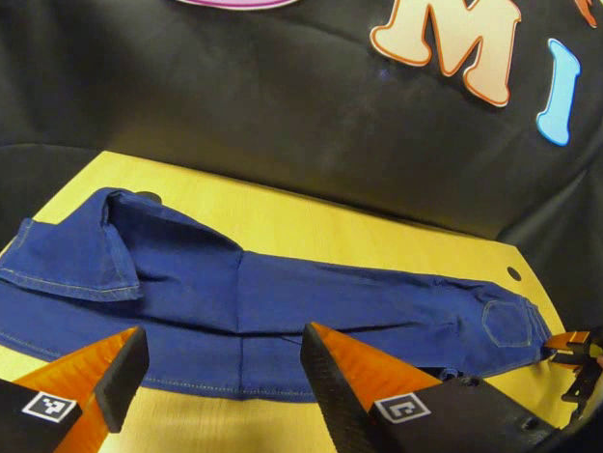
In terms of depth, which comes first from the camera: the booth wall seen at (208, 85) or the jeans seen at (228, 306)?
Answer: jeans
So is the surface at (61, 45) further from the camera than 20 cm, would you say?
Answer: yes
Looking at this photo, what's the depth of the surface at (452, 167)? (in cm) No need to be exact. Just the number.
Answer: 55
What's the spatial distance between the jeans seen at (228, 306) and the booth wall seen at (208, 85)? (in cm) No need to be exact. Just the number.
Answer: 36
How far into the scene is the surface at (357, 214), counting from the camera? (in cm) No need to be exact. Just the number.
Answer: 63
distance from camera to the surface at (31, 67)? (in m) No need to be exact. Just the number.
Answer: 0.31
